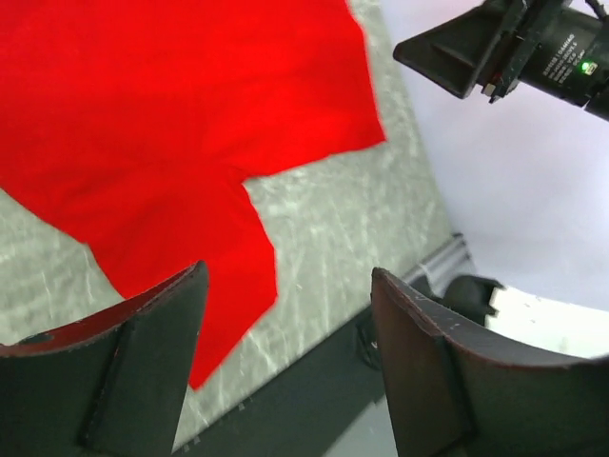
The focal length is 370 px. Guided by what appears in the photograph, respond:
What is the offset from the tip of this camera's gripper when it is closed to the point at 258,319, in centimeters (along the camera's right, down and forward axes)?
(-4.4, 8.0, 26.4)

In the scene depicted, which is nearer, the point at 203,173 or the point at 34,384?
the point at 34,384

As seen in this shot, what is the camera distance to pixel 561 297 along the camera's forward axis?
68.7 cm

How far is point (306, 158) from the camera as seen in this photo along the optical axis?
1.660 ft

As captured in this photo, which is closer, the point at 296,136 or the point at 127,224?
the point at 127,224

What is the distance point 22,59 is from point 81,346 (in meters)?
0.340

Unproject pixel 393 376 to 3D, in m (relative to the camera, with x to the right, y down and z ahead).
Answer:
(0.028, 0.045, 0.114)

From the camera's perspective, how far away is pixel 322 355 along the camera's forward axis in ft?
1.526

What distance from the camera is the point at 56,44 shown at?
1.050ft

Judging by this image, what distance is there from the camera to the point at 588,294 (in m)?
0.655

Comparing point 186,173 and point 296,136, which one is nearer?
point 186,173

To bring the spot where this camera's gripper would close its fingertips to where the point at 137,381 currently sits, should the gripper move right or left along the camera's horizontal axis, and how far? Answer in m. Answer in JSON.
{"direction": "left", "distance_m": 0.034}

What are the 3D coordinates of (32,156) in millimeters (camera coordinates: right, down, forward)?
(-216, -59, 294)

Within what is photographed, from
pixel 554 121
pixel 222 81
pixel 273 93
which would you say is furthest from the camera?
pixel 554 121

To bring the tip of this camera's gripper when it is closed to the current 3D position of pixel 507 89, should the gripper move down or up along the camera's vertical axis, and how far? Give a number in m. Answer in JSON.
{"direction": "up", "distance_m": 0.129}

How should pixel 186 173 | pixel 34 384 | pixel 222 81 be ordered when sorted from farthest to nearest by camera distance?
pixel 222 81, pixel 186 173, pixel 34 384

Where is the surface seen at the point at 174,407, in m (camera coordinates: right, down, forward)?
(-0.039, 0.054, 0.114)

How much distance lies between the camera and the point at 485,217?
733mm

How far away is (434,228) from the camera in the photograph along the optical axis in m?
0.711

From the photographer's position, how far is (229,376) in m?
0.380

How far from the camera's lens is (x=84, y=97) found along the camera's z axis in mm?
327

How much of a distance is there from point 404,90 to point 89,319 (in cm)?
73.9

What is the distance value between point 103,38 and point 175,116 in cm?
9.2

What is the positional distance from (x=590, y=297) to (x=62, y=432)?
0.812 meters

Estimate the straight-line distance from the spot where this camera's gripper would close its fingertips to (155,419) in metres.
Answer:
0.069

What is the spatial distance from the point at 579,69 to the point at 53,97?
41.5 centimetres

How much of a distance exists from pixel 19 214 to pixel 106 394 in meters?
0.280
